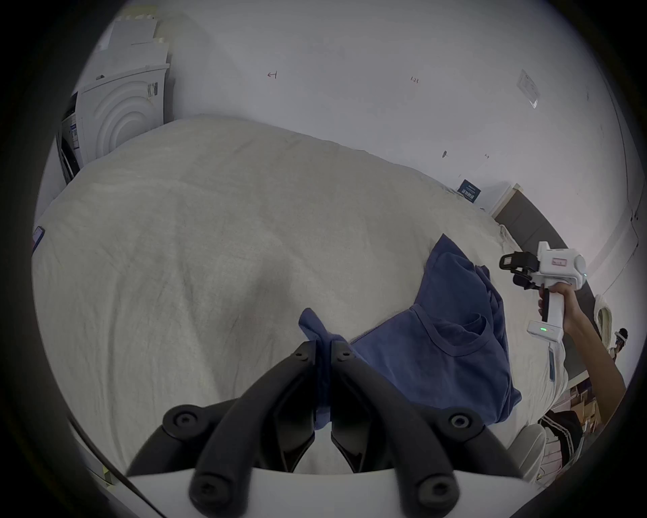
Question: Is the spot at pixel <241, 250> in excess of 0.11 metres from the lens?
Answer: yes

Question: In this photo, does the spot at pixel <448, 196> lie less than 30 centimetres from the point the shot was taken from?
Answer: no

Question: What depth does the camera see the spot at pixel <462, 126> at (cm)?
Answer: Its depth is about 67.8 centimetres.

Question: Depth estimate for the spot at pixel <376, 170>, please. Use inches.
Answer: The depth is 26.2 inches.

